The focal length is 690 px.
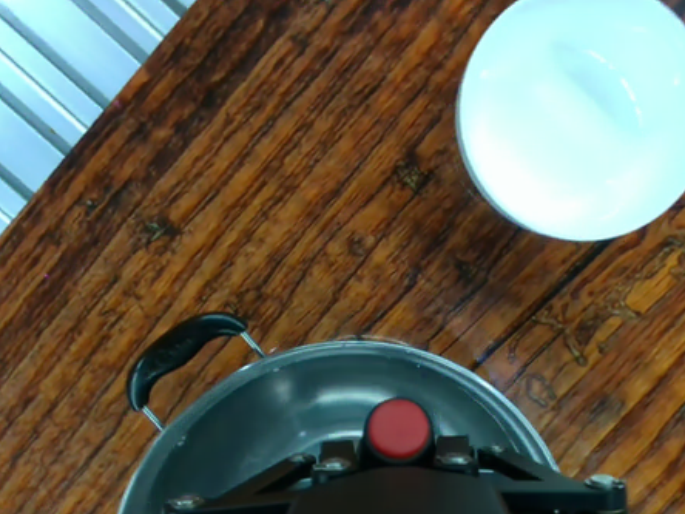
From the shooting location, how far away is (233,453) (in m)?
0.464

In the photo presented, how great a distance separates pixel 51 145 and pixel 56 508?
0.248 meters

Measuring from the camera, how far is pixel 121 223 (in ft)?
1.599

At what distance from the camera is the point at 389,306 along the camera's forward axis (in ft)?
1.609

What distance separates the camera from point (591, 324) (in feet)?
1.611

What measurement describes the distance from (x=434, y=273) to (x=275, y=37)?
0.194 meters

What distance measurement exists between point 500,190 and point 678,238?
0.142 meters

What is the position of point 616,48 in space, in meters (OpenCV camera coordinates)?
(0.179, -0.136, 0.446)

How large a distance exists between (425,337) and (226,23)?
0.253 metres

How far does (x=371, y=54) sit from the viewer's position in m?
0.480

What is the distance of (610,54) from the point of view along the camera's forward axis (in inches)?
17.88

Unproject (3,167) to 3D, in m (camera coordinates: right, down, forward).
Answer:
(-0.224, -0.059, 0.488)

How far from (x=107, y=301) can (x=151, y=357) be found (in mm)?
98

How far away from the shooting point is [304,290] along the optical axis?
1.607 feet

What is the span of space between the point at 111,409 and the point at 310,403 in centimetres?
13.8

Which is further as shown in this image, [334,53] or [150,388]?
[334,53]

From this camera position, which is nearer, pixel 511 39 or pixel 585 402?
pixel 511 39

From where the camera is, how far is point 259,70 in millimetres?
481

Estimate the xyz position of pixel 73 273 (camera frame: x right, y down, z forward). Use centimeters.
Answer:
(-18.1, 1.2, 48.9)

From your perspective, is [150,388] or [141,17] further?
[141,17]

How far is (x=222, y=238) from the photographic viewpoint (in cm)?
48.8
